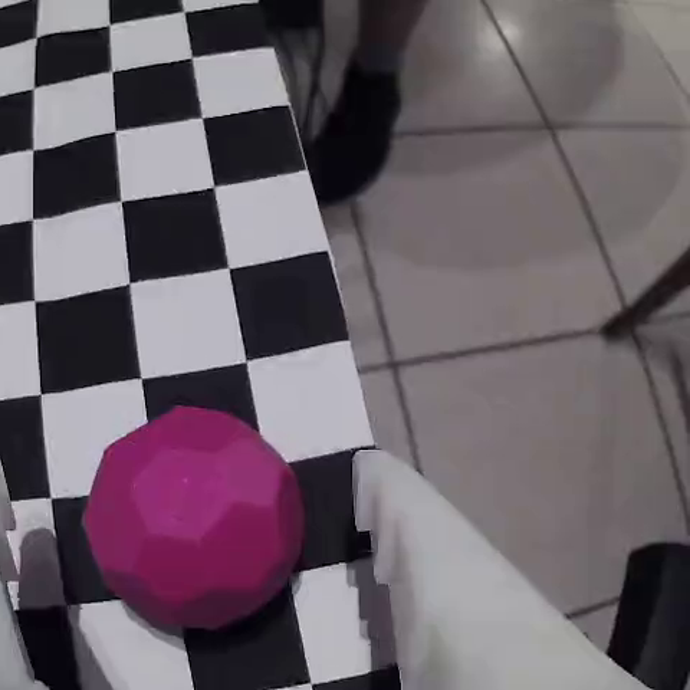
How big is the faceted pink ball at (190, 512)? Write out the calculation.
Real size: about 3.2 cm
Opposite edges: (143, 427), (247, 613)
Size in the image = sqrt((247 - 143)^2 + (613 - 427)^2) = 213 px
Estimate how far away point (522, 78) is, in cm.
98.3
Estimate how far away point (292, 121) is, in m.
0.177
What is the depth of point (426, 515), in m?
0.096
